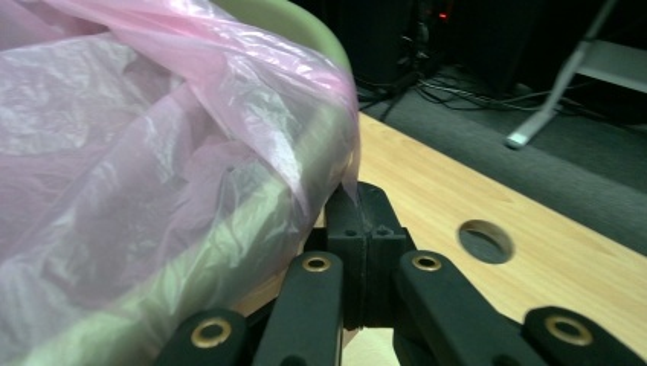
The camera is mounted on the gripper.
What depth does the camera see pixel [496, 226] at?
31.4 cm or so.
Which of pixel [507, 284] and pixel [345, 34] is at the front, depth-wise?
Pixel [507, 284] sits closer.
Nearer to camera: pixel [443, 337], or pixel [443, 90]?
The nearer one is pixel [443, 337].
